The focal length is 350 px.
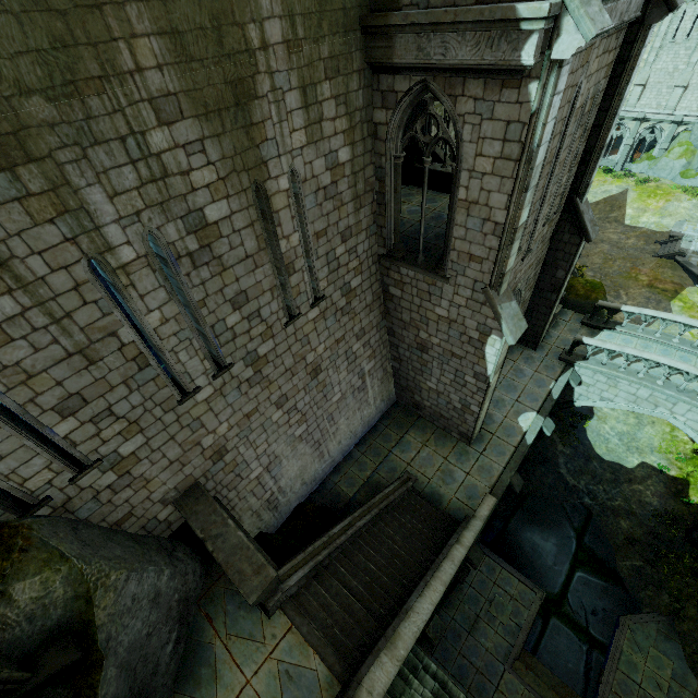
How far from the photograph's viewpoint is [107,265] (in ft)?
18.2

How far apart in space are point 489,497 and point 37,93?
13.6m

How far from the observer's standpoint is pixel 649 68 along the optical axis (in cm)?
3478

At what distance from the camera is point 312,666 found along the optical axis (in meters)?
6.95

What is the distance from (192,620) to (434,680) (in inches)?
212

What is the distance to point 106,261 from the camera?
5.52 metres

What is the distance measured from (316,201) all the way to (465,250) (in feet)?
12.9

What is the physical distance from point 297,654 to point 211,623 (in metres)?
2.02

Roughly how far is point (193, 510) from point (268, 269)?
6.06 m

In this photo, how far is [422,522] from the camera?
11586mm

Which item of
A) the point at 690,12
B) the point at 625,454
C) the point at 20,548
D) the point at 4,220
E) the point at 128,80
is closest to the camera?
the point at 4,220

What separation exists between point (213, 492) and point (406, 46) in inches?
445

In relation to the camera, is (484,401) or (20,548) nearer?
(20,548)

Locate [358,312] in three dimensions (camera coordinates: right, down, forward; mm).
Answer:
(306, -1206, 11523)

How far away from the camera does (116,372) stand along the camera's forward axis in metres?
6.44

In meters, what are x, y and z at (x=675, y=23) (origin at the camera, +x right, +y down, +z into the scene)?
(30.24, -30.14, 32.31)

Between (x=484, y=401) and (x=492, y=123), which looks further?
(x=484, y=401)

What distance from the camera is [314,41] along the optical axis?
258 inches

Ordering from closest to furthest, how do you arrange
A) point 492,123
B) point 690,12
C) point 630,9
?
point 492,123 < point 630,9 < point 690,12

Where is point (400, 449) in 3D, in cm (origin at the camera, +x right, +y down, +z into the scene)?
(212, 412, 1427)

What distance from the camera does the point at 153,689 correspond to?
6477 millimetres

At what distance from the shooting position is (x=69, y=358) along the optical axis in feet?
18.8

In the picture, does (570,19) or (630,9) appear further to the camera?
(630,9)
